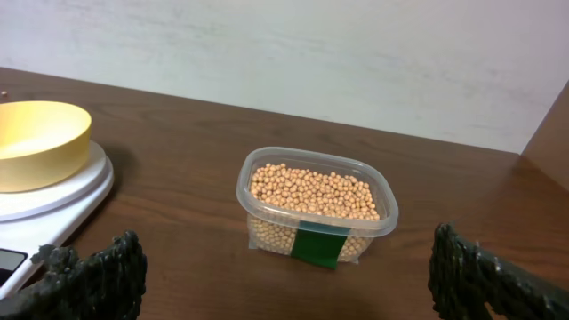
**Question:** What's the approach-axis offset to the pale yellow bowl at (44,125) from the fingertips? Round it.
**Answer:** 23 cm.

**Question:** Could you tell me how far to the left or right the white scale at (44,212) is from the fingers? Round it.
**Answer:** Left: 22 cm.

**Question:** Is the pale yellow bowl at (44,125) further left than the gripper is?
**Answer:** Yes.

